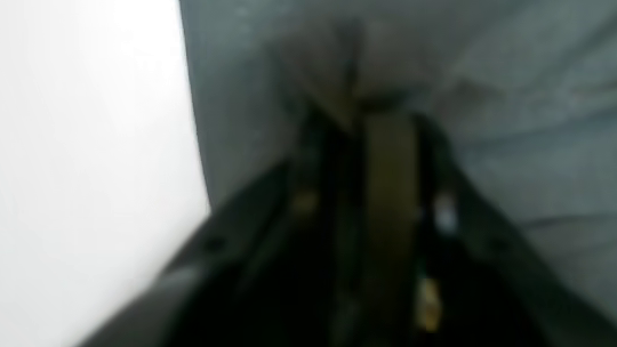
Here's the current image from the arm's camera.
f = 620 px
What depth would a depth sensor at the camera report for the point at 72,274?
around 14.3 centimetres
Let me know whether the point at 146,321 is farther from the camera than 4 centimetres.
yes
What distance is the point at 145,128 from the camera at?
around 13.3 centimetres
